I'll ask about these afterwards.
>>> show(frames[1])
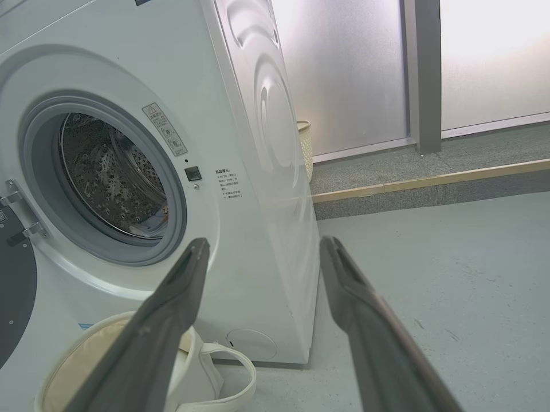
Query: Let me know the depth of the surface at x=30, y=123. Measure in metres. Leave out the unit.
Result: 0.463
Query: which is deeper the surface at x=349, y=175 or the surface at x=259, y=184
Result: surface at x=349, y=175
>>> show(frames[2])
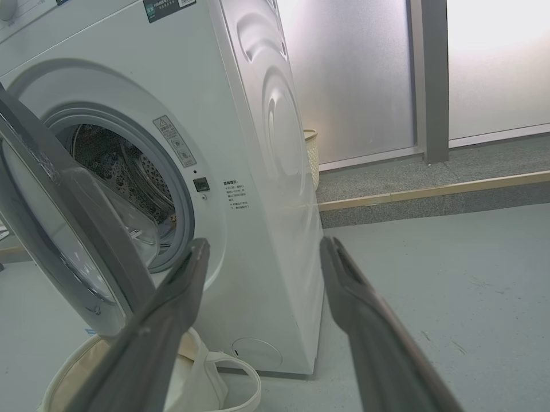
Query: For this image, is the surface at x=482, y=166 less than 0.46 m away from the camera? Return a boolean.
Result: False
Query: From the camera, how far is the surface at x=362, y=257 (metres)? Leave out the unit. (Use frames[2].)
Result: 0.977
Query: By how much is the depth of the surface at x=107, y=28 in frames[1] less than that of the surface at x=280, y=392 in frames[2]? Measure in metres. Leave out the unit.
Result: 0.270
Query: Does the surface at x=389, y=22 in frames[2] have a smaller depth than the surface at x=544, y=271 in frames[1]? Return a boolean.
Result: False
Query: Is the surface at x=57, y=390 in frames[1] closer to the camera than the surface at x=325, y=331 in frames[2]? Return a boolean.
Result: True
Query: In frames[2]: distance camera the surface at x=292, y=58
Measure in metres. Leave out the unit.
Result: 1.185
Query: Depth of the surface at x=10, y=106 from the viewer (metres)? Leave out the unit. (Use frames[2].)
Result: 0.252
